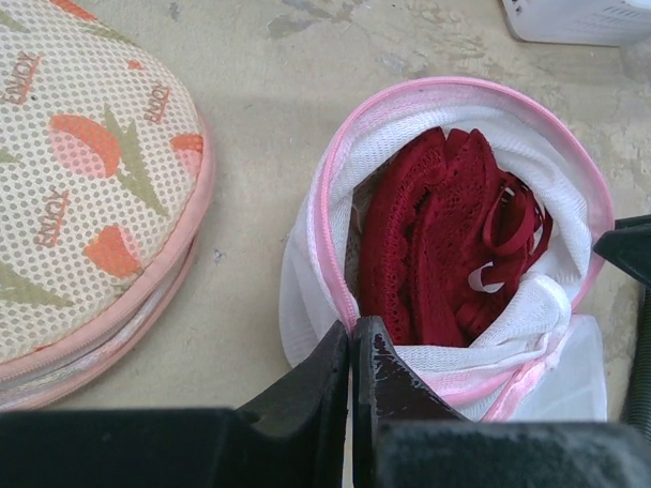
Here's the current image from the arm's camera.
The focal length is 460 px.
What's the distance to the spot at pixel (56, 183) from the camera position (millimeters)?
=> 189 mm
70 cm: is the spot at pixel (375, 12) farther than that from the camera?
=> no
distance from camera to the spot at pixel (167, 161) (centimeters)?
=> 20.4 cm
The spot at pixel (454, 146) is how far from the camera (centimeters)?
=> 19.3 cm
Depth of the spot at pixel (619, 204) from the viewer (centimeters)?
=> 39.2 cm
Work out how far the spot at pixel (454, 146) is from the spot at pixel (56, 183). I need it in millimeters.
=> 159 mm
